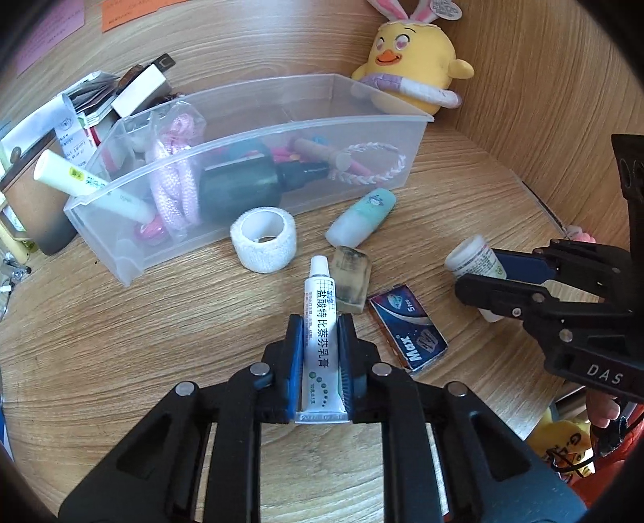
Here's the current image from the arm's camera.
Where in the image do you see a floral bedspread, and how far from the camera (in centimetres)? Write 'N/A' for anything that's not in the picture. N/A
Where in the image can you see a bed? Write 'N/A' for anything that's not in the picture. N/A
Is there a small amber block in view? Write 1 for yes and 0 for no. 1
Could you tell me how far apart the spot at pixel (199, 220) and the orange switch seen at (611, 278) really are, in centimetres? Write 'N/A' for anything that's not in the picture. N/A
